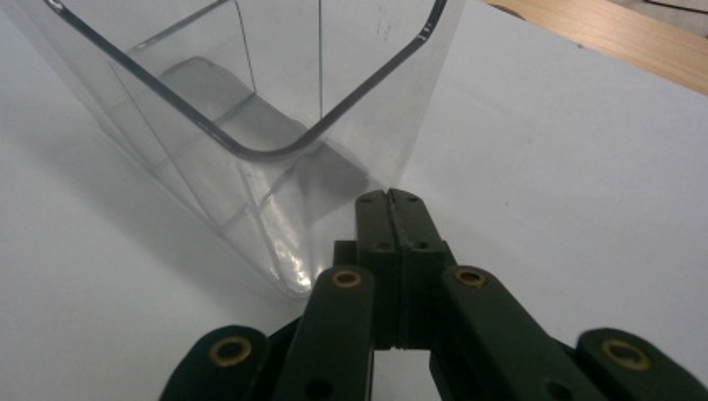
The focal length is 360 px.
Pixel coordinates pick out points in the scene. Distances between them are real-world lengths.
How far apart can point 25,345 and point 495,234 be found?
0.549ft

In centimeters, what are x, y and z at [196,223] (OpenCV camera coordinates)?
(-6.0, 0.9, 13.9)

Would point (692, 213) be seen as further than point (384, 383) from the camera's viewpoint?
Yes

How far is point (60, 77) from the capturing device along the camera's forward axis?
16.4cm

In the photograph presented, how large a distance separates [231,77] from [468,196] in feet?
0.43

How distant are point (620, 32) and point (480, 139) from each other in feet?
0.57

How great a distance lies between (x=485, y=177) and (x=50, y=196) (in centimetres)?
17.7

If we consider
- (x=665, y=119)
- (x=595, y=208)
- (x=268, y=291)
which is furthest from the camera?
(x=665, y=119)

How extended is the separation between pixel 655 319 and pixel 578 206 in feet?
0.16

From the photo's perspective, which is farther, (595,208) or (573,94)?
(573,94)

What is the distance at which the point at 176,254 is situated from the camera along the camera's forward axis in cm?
13.2

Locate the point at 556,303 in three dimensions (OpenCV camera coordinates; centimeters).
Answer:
(7.6, 3.9, 13.4)

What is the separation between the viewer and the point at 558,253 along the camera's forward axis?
144 millimetres

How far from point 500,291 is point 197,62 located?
0.19 metres

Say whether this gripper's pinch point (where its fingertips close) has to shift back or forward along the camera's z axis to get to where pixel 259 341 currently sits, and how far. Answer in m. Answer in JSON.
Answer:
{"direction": "back", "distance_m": 0.055}

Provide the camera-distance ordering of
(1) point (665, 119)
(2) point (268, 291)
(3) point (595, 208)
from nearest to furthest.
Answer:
(2) point (268, 291) < (3) point (595, 208) < (1) point (665, 119)

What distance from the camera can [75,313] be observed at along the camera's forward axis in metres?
0.12

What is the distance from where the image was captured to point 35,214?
13.6cm

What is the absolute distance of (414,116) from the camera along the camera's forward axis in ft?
0.55

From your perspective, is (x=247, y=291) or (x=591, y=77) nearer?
(x=247, y=291)

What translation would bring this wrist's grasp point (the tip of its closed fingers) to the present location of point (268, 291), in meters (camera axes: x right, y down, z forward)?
(-0.035, 0.022, 0.001)

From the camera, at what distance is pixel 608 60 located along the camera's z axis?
0.20 meters

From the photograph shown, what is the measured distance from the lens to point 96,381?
0.365ft

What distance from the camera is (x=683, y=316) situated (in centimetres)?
13.5

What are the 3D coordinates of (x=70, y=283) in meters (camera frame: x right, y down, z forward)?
(-0.098, 0.029, 0.125)

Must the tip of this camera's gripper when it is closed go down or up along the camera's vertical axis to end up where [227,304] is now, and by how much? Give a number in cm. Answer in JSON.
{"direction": "down", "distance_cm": 3.0}

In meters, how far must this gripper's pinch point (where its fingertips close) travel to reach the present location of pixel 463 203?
0.06
